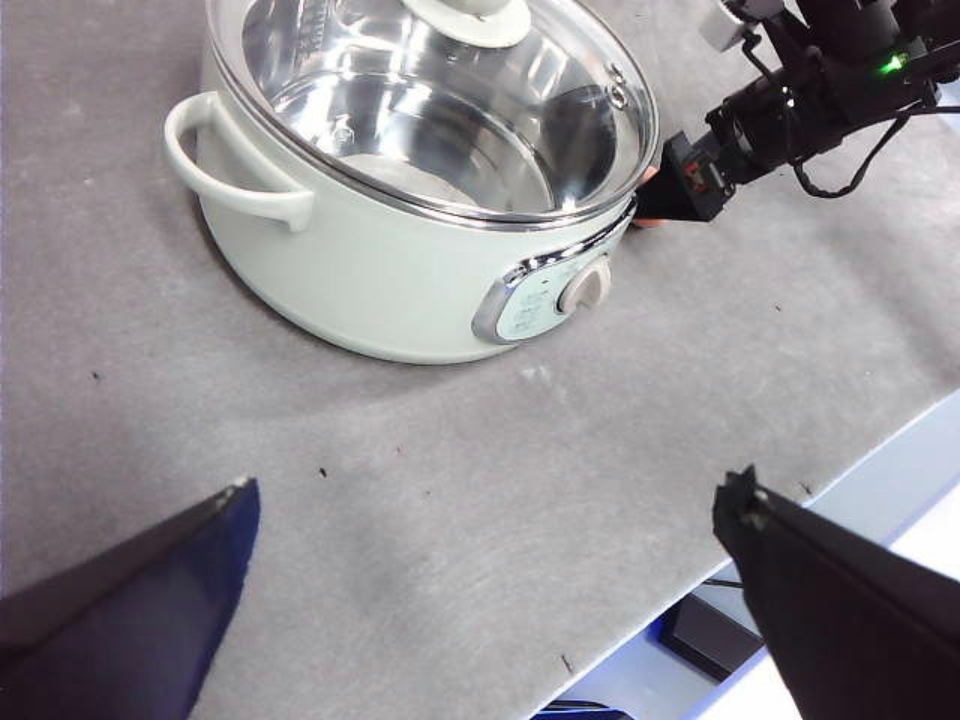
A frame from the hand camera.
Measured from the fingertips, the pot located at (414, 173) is 40cm away.
